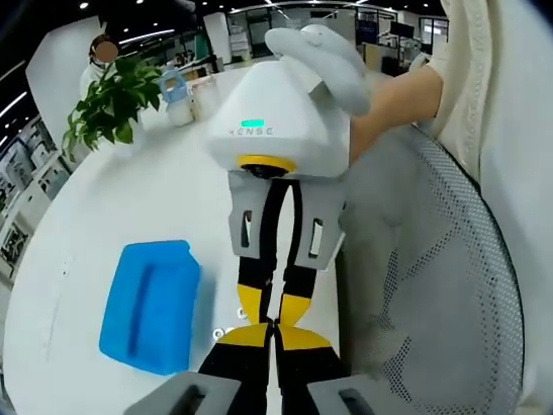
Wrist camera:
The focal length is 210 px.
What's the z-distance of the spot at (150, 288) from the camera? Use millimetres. 258mm
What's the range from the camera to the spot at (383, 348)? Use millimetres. 178mm
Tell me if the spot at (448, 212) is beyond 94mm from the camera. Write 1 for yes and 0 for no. 1
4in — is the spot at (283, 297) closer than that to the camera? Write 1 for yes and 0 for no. 0
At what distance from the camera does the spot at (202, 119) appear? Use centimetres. 64.3cm
